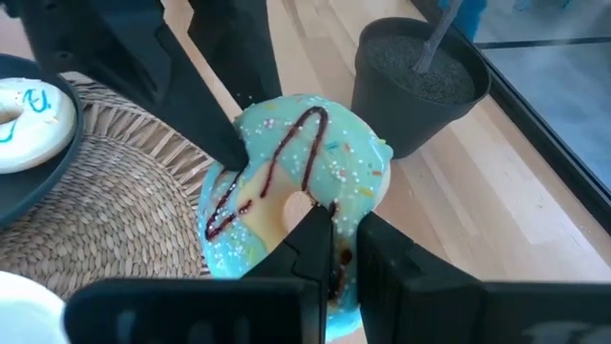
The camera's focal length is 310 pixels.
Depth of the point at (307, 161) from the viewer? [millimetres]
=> ~104 millimetres
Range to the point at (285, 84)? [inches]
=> ~14.9 inches
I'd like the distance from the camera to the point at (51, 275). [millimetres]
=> ~208 millimetres
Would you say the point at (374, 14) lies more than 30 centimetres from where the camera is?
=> Yes
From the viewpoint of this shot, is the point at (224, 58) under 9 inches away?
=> Yes
